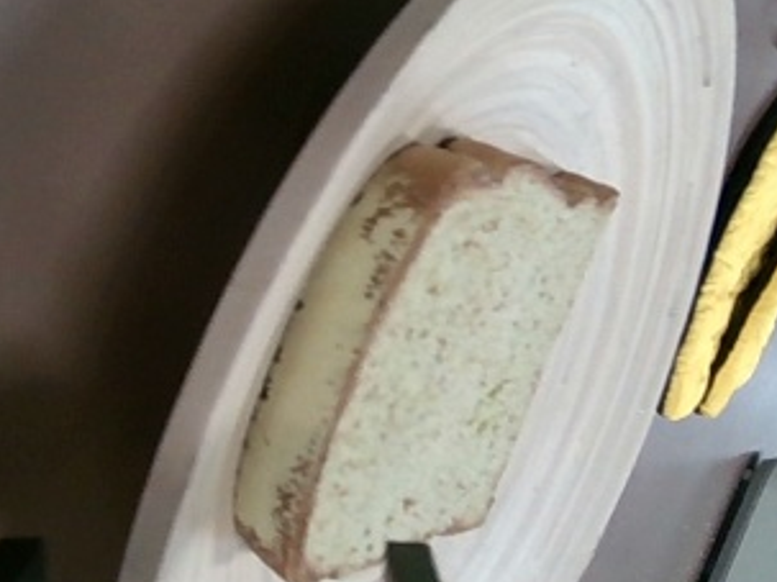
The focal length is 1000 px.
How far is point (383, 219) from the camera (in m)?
0.206
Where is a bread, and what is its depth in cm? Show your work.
Pixel: (439, 291)
Edges: (320, 581), (497, 152)
Size in pixels = √((497 - 320)² + (581 - 152)²) = 464 px
True size ≈ 10.7 cm
Depth = focal length · true size / size in pixels = 1000 · 10.7 / 464 = 23.1 cm
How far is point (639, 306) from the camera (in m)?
0.391
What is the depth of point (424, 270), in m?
0.212
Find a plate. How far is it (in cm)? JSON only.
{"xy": [570, 42], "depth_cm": 26.5}
